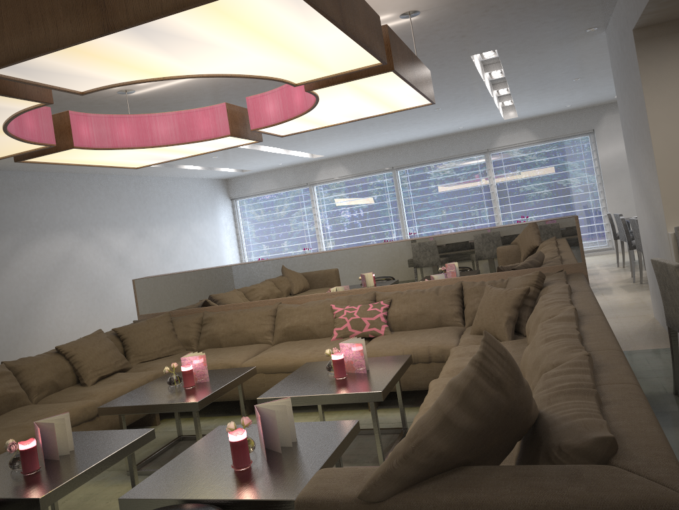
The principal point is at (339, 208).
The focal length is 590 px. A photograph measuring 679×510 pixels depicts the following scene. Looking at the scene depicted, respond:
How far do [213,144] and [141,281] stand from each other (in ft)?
5.86

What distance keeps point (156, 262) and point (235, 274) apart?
5218 millimetres

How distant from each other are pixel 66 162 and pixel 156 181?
6.22 m

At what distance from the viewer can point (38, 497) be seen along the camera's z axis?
6.90 feet

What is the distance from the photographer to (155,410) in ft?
10.3

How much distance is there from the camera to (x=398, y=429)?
3.28 meters

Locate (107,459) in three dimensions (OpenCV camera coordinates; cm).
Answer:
(-95, 103, 242)

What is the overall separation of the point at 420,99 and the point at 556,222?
4.36 ft

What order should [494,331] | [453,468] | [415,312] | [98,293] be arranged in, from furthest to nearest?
[98,293]
[415,312]
[494,331]
[453,468]

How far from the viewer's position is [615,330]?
4792 mm

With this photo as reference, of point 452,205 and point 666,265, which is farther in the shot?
point 452,205

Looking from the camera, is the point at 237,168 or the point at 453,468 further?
the point at 237,168

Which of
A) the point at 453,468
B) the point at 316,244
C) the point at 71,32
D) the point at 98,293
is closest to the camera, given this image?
the point at 453,468

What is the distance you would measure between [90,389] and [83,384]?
0.19m

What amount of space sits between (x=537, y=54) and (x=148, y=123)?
3.68 meters

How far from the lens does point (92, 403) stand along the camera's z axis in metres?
3.54

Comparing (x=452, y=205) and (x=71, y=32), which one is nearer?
(x=71, y=32)

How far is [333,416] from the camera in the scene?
3.75 meters

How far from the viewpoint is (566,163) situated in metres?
10.2

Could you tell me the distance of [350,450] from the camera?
124 inches

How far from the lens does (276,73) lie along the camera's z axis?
2576 millimetres

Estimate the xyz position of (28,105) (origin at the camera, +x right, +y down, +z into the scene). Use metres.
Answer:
(-1.31, -0.43, 2.46)

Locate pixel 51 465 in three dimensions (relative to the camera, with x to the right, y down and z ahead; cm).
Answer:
(-119, 106, 242)
